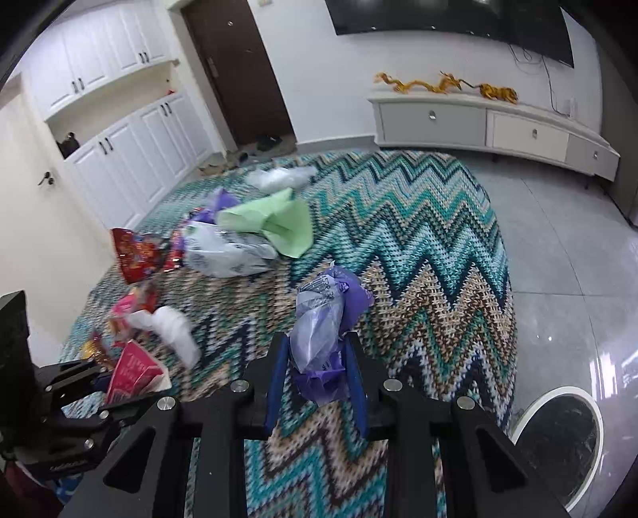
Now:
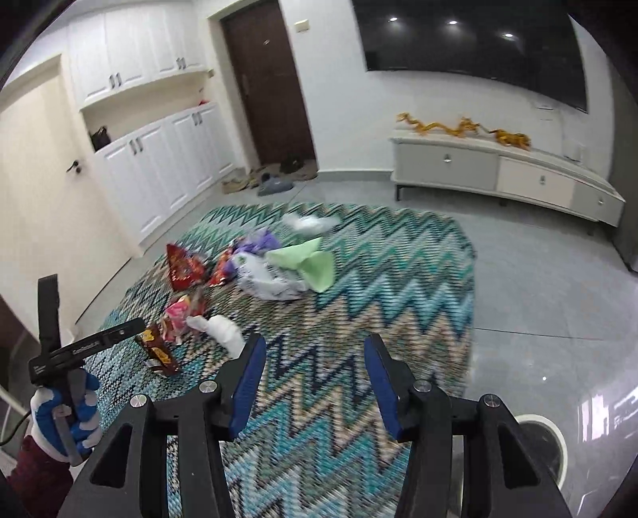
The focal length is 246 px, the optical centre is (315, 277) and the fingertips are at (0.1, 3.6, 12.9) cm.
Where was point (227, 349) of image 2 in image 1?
[177, 351]
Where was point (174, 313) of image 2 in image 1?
[122, 311]
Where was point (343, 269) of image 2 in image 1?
[325, 225]
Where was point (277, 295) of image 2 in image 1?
[238, 269]
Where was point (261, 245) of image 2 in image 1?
[217, 210]
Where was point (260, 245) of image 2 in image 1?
[216, 210]
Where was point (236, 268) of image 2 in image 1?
[188, 243]
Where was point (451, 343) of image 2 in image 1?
[492, 312]
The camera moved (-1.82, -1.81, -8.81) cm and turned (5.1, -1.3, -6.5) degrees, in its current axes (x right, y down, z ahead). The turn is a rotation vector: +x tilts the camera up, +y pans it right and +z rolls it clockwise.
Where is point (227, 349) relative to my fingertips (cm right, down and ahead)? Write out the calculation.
In image 1: (177, 351)
Lens distortion: too large to triangulate
Depth by eye ≈ 25.7 cm
Right of the camera ≈ -9.9 cm
Down from the camera ≈ 8.1 cm
From the fingertips = (right, down, depth) - fingertips = (-9.9, 8.1, 25.7) - (0.1, 3.6, 12.9) = (-10.0, 4.5, 12.8) cm
Between the fingers? no
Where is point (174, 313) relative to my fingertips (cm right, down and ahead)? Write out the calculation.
In image 1: (122, 311)
Lens distortion: too large to triangulate
Depth by eye ≈ 30.0 cm
Right of the camera ≈ -19.6 cm
Down from the camera ≈ 5.0 cm
From the fingertips = (right, down, depth) - fingertips = (-19.6, 5.0, 30.0) - (0.1, 3.6, 12.9) = (-19.7, 1.4, 17.1) cm
Between the fingers? no
